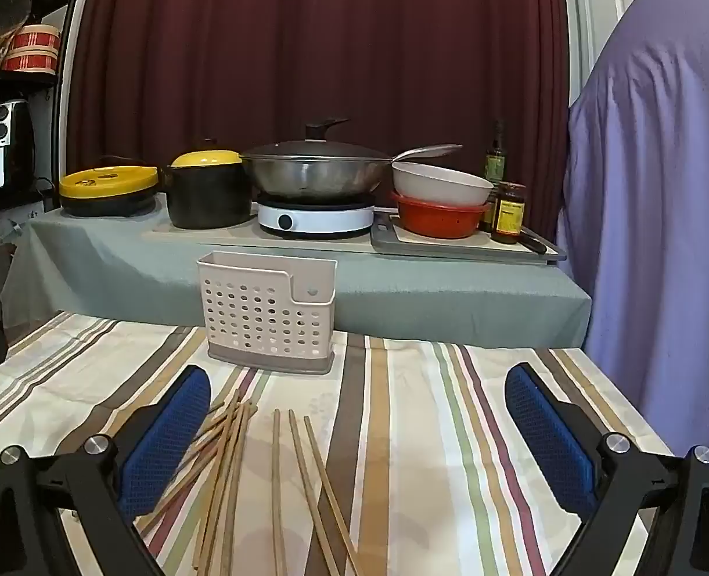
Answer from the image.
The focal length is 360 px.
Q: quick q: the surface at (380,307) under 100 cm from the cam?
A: Yes
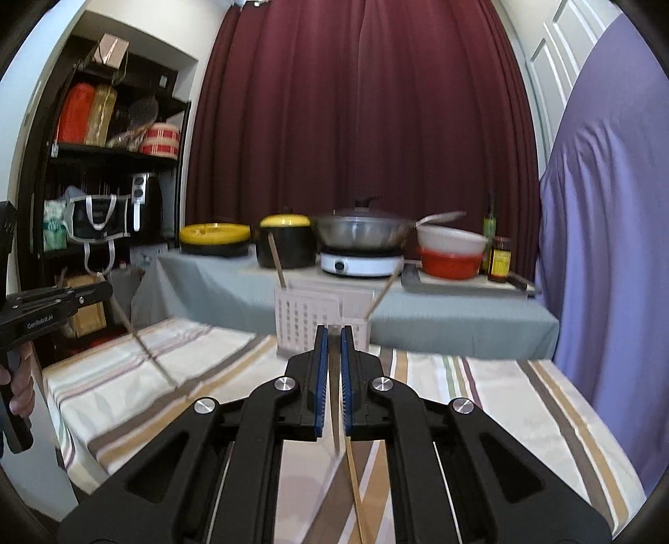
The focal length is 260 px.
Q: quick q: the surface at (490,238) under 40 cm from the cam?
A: No
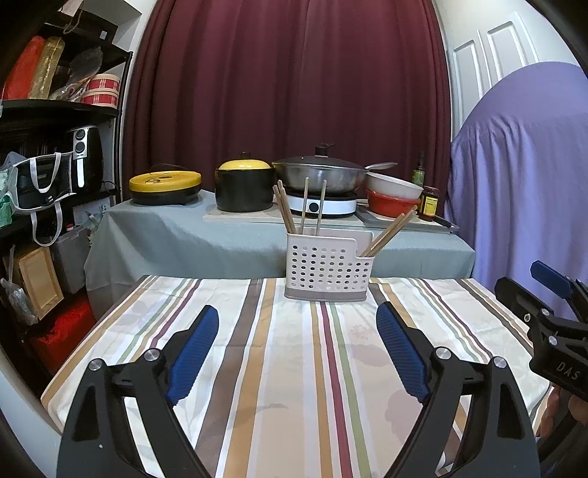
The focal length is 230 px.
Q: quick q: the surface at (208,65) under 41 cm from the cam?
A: No
